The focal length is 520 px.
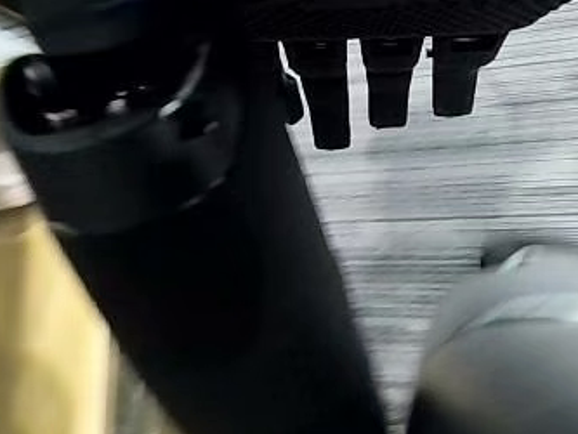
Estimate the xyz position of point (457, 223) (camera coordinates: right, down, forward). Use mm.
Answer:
(198, 6, 607)

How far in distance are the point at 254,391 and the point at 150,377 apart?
0.64 inches

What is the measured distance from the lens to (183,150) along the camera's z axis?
0.062 metres

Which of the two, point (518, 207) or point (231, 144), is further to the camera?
point (518, 207)

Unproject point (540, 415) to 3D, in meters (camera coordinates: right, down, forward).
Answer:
(0.041, 0.032, 0.086)

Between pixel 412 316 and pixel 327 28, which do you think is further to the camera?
pixel 412 316

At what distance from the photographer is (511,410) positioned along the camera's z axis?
88 mm

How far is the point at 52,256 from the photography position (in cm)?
43.0

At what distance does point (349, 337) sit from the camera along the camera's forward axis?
0.090m

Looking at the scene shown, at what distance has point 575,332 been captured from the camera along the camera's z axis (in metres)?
0.096

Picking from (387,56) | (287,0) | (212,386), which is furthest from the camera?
(387,56)

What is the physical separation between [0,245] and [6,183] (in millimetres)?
68

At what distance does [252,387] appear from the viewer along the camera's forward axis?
0.270 ft

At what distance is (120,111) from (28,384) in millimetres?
424

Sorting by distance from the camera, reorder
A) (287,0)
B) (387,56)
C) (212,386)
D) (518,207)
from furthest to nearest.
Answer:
(518,207) → (387,56) → (212,386) → (287,0)

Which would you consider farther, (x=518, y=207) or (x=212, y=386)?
(x=518, y=207)

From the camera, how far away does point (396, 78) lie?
0.430 ft

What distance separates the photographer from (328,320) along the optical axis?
0.280 ft

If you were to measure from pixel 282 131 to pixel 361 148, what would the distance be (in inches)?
23.39

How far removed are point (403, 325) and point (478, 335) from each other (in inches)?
20.88

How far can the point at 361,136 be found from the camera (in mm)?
656

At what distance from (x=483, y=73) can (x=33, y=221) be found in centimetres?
50.8

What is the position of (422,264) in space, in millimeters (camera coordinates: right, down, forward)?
(158, 54, 616)
